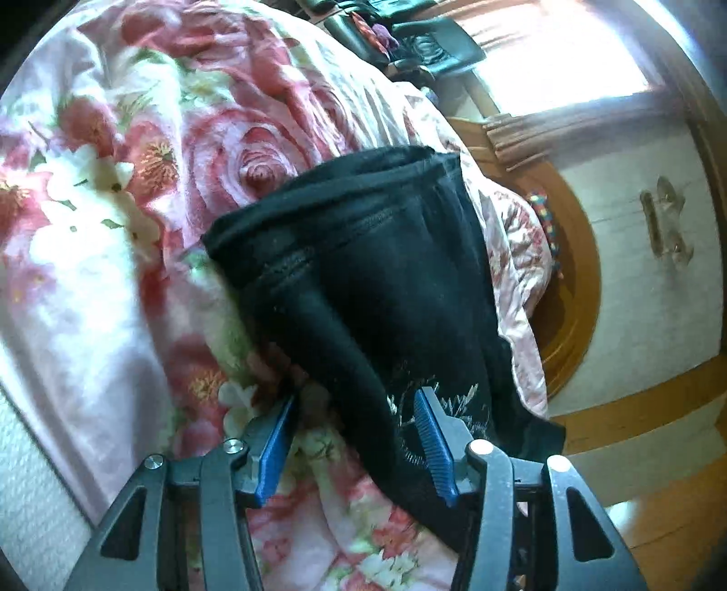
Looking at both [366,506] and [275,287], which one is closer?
[275,287]

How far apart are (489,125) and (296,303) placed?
74.11 inches

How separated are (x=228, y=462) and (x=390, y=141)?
0.227 m

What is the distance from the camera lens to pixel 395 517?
5.97 inches

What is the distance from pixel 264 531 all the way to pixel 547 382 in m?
2.326

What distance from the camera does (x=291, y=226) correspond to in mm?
99

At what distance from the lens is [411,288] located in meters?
0.154

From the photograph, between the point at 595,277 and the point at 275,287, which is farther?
the point at 595,277

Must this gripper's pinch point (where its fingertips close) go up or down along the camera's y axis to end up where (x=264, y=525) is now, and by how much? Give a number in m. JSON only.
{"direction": "down", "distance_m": 0.056}

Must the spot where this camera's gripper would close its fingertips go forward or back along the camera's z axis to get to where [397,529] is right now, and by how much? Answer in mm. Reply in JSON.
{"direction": "forward", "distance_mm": 22}

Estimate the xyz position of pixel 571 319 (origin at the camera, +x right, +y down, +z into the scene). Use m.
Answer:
(1.510, 0.011, 1.556)

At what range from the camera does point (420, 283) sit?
0.164 meters

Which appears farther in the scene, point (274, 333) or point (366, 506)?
point (366, 506)

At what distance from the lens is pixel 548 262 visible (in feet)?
4.255

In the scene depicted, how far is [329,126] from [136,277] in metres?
0.123

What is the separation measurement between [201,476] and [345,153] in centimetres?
16.5

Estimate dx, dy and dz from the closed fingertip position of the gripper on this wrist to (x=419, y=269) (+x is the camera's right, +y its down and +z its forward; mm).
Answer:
(38, -65, 39)

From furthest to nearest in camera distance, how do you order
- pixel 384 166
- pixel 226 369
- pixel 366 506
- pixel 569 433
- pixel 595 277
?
pixel 569 433 → pixel 595 277 → pixel 384 166 → pixel 366 506 → pixel 226 369

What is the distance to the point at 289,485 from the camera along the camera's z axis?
4.26 inches

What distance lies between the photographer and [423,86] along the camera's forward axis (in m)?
1.296

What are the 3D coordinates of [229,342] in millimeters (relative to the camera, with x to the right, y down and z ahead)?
(-45, 9, 91)

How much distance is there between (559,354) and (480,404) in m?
2.064

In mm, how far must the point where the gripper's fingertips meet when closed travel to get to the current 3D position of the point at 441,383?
66

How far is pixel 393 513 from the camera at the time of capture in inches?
5.94

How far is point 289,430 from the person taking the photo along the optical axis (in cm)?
9.8

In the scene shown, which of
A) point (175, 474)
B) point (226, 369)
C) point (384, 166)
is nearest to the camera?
point (175, 474)

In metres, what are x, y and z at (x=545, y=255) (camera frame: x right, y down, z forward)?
(1.044, -0.344, 1.270)
